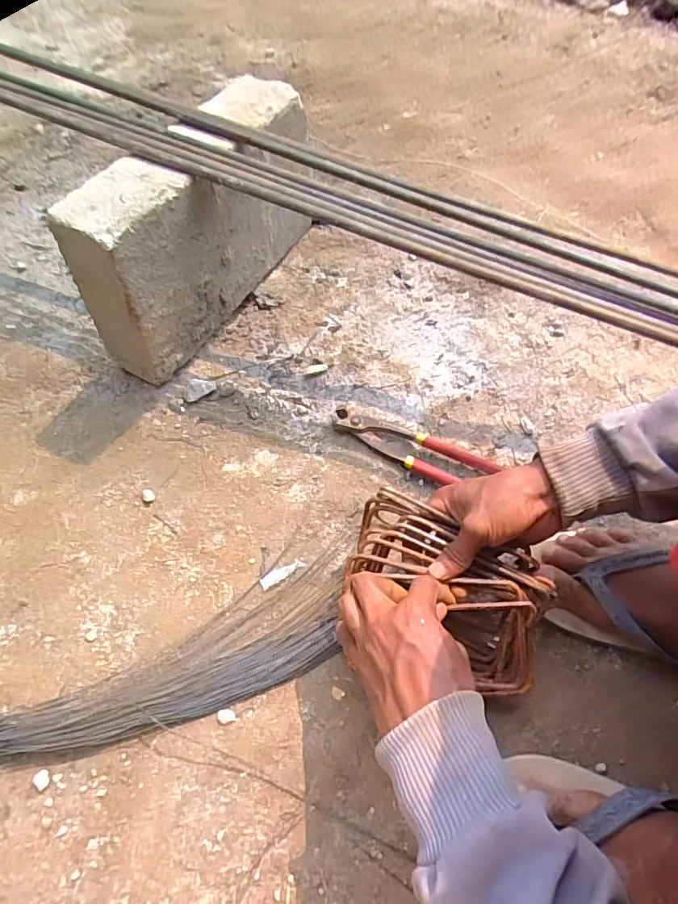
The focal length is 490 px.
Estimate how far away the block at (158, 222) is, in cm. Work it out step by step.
Edge pixels: (74, 280), (307, 120)
Physical size: about 32.9 cm
Size in pixels = sqrt((307 - 74)^2 + (280 - 120)^2) = 283 px
Depth = focal length * physical size / size in pixels = 490 * 32.9 / 283 = 57.0 cm
